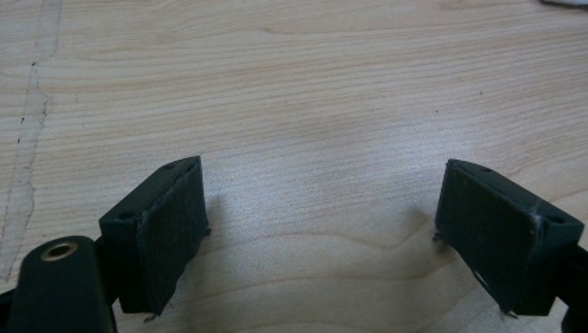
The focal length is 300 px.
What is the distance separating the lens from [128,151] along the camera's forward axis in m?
0.122

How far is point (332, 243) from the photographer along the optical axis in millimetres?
107

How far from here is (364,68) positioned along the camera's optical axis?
5.36 inches

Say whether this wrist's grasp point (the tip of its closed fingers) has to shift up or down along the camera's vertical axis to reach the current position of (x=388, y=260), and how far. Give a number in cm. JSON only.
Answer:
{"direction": "down", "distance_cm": 2.5}

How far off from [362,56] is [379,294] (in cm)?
10.2

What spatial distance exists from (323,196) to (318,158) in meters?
0.015

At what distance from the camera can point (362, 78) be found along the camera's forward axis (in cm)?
13.4

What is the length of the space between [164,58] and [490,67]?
152mm

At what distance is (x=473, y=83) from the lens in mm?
132

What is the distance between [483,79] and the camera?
133mm

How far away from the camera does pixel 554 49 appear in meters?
0.141

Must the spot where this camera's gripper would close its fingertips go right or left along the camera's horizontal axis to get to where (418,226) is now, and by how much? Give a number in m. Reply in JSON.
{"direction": "right", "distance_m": 0.036}

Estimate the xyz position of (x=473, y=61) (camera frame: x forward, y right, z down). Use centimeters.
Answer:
(13.8, 8.3, -4.8)

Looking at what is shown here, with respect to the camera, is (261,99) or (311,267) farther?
(261,99)

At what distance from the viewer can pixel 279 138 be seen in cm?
12.4

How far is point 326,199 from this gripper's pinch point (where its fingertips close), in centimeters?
0.6

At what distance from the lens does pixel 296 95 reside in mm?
133

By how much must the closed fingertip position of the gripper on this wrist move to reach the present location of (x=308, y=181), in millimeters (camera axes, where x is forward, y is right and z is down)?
(2, -4, -2)

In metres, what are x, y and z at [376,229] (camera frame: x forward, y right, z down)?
(0.109, 0.030, 0.023)

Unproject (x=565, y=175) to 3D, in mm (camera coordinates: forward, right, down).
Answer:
(111, 101, 3)

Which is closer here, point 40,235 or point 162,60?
point 40,235

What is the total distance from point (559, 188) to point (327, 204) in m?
0.085

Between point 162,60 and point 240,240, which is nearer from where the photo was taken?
point 240,240

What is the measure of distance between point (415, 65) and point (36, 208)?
0.166m

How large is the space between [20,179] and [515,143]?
196 millimetres
